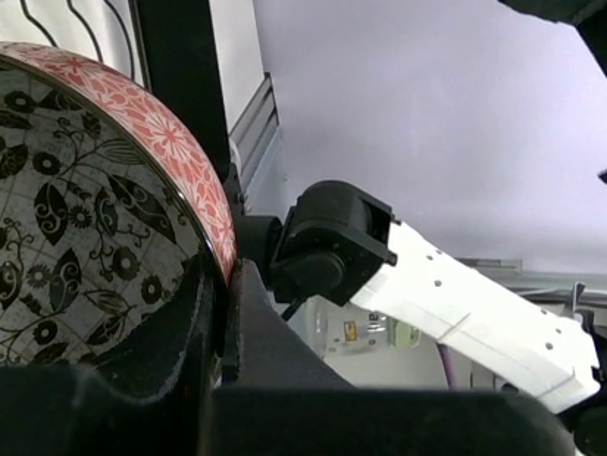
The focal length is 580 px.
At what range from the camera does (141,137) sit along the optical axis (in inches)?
4.70

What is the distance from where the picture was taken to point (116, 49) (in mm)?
327

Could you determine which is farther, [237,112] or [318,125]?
[318,125]

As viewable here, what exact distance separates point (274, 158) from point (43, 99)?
563 millimetres

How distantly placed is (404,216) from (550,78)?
0.239 meters

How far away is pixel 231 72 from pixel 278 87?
0.460ft

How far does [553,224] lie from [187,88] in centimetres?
55.6

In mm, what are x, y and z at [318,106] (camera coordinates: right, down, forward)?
(17, -148, 701)

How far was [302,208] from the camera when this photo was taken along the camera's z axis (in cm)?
43.9

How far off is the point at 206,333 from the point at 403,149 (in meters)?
0.645

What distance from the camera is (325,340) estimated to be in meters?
0.949

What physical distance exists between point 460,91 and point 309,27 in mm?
187

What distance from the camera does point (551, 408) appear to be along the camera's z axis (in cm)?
47.2

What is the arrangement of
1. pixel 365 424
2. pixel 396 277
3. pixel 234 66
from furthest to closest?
pixel 234 66
pixel 396 277
pixel 365 424

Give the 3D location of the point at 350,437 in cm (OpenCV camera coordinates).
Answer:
(0.2, 1.1, 3.2)

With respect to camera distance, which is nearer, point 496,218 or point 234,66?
point 234,66

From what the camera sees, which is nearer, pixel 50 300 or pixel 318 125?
pixel 50 300

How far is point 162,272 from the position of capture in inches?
6.75

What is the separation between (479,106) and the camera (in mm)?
669

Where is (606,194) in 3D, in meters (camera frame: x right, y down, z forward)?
(0.356, -0.040, 0.709)

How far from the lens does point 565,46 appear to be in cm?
61.7

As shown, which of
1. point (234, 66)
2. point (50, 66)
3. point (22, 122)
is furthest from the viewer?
point (234, 66)

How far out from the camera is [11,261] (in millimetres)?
177
